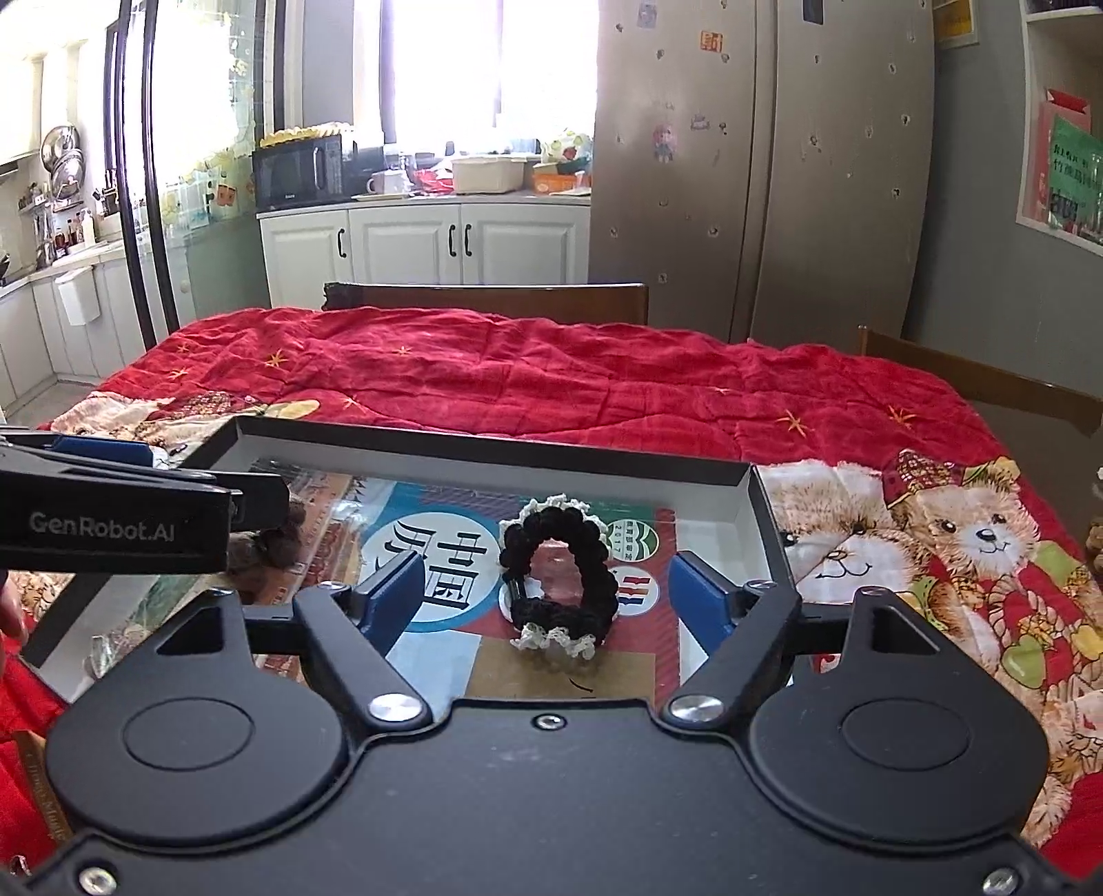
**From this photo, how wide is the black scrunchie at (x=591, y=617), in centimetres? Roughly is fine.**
About 4 cm, judging by the image.

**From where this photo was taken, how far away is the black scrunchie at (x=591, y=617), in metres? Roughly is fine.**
Close to 0.18 m.

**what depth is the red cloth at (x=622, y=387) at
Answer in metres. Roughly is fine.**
Somewhere near 0.41 m.

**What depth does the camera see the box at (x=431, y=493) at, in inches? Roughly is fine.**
The box at (x=431, y=493) sits about 11 in away.

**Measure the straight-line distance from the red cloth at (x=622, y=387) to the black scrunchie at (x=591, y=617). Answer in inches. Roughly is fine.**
Approximately 10 in.

